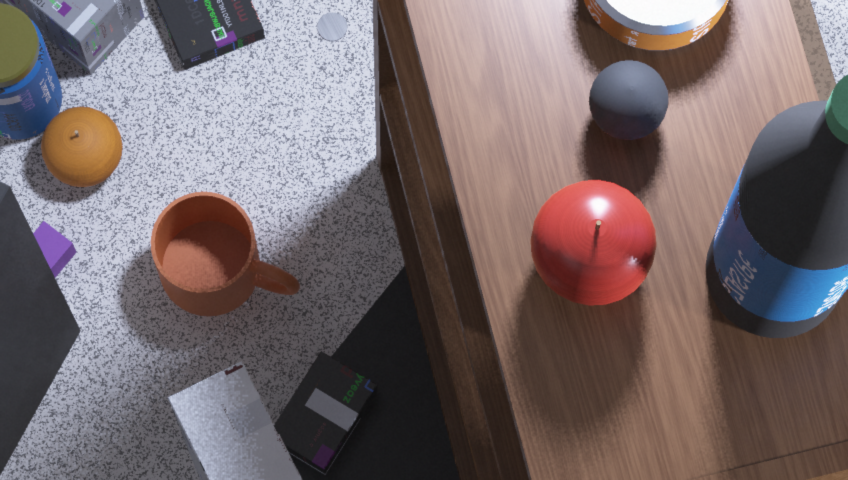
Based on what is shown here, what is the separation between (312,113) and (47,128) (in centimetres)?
20.5

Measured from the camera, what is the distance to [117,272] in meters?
2.105

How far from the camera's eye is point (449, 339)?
1886 mm

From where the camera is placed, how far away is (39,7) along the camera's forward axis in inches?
81.73

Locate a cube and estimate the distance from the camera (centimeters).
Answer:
[54, 247], 208.0 centimeters

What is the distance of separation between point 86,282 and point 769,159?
89.7 cm

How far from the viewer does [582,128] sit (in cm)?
153.2

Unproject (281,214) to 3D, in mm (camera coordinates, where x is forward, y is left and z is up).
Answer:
(2118, 109, 20)

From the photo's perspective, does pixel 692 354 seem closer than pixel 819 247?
No

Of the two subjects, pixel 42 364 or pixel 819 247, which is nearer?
pixel 819 247

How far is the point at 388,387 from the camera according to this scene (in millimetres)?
2084

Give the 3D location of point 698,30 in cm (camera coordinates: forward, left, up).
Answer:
(152.4, -15.2, 11.6)

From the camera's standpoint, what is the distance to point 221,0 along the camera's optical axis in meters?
2.139

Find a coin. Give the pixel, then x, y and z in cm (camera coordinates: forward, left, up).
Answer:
[332,26], at (215.5, 7.1, 16.7)

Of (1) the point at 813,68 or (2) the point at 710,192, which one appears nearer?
(2) the point at 710,192

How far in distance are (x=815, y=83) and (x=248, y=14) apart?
0.439 m

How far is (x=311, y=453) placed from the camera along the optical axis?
2043 millimetres

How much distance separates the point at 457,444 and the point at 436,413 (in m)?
0.034

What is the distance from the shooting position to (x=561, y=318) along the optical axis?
1504 mm
